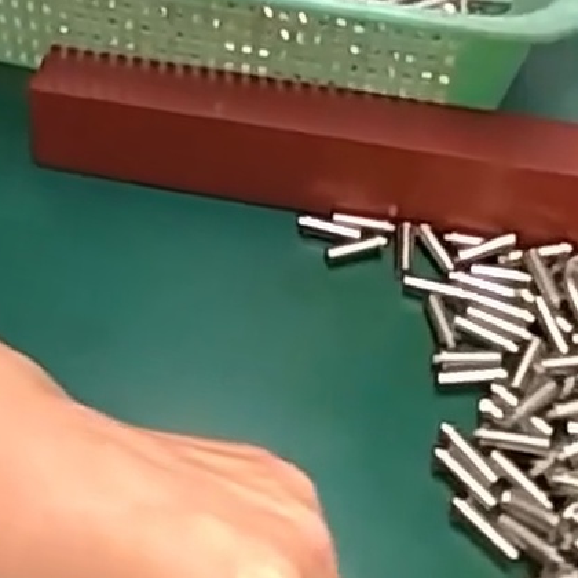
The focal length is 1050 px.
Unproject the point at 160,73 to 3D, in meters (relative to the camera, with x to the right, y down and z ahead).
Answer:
(-0.045, -0.076, 0.364)

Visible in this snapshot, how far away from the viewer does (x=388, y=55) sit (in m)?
0.41

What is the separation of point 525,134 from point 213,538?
0.632 ft

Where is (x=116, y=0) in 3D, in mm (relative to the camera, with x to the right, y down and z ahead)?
(-59, -98, 346)

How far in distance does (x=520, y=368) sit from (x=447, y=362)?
2.2 cm

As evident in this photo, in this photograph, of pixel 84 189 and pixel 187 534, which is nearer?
pixel 187 534

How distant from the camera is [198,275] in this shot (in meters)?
0.37

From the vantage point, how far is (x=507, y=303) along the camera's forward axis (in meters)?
0.35

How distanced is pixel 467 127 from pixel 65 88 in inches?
5.38

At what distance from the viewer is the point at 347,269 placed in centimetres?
36.6

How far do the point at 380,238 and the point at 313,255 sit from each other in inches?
0.97

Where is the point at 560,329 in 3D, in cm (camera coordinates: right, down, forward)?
(8.5, 1.2, 34.5)

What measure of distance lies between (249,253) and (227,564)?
6.84 inches

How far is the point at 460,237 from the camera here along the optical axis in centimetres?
36.7

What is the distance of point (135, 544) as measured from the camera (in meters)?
0.22

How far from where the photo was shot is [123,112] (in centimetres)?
35.1

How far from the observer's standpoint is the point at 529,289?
1.161 feet

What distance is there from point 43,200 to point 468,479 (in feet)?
0.58

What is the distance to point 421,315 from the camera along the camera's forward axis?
356 mm
